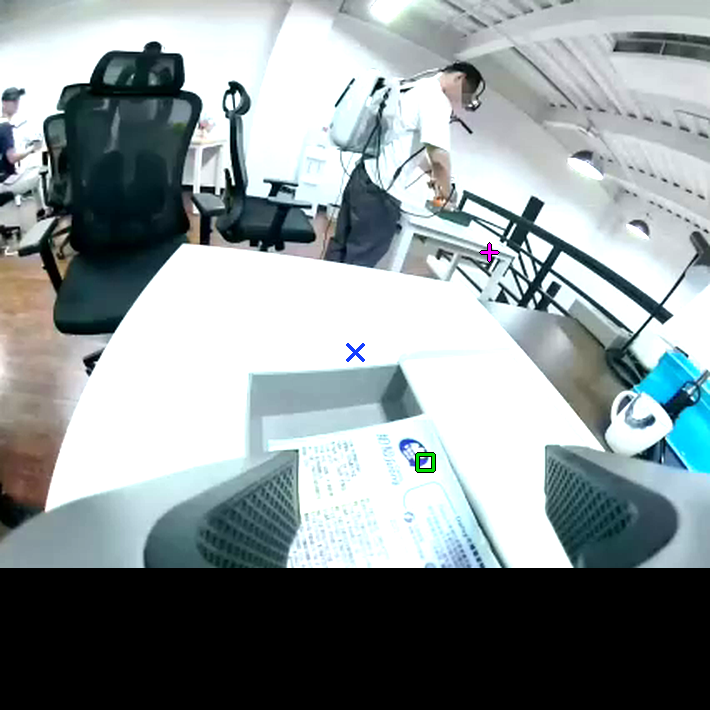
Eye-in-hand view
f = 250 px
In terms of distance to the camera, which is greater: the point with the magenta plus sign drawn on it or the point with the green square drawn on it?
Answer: The point with the magenta plus sign drawn on it.
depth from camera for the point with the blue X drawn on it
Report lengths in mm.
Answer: Around 306 mm.
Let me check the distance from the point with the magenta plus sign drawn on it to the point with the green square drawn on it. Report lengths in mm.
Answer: Around 1606 mm.
